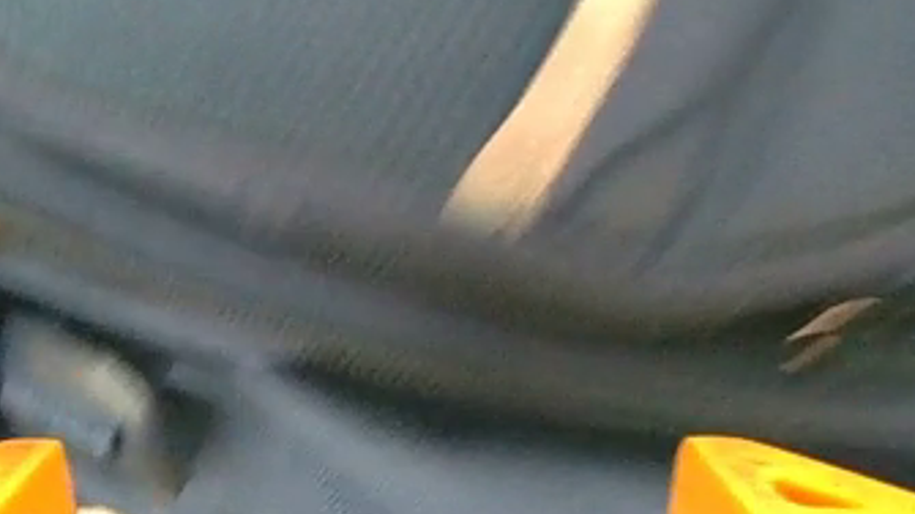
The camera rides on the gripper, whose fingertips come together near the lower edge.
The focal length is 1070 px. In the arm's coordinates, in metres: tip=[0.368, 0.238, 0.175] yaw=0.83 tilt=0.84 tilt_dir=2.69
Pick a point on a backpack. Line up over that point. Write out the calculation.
Backpack: at (157, 94)
Spot straight below the gripper: (519, 501)
Offset right in the image ≈ -0.045 m
Offset up in the image ≈ 0.055 m
Image right, in the arm's axes = (cos(yaw), sin(yaw)) = (cos(0.83), sin(0.83)) = (0.675, 0.738)
Image up, in the arm's axes = (-sin(yaw), cos(yaw)) = (-0.738, 0.675)
Move = offset right * image right + offset up * image up = -0.045 * (0.675, 0.738) + 0.055 * (-0.738, 0.675) = (-0.071, 0.004) m
Goal = tip + move = (0.368, 0.238) + (-0.071, 0.004) = (0.297, 0.242) m
Distance to move = sqrt((-0.071)^2 + 0.004^2) = 0.071 m
Lined up already (within 0.02 m)? 0.071 >= 0.02, so no
